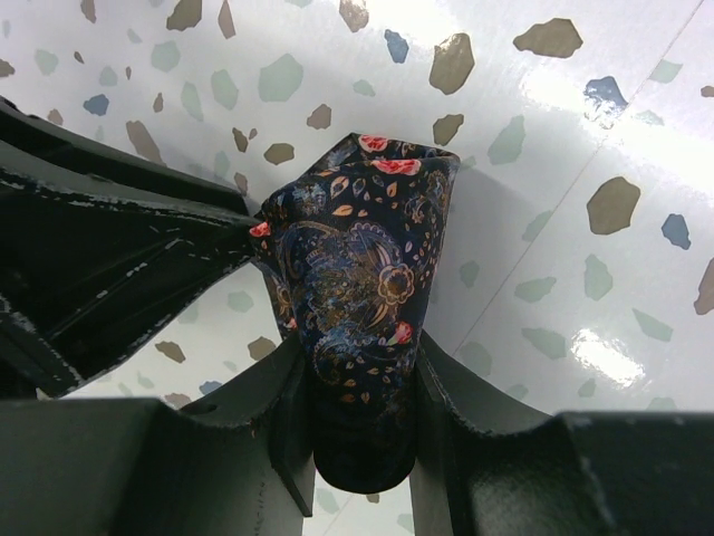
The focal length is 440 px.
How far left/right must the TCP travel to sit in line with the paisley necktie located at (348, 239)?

left 2 millimeters

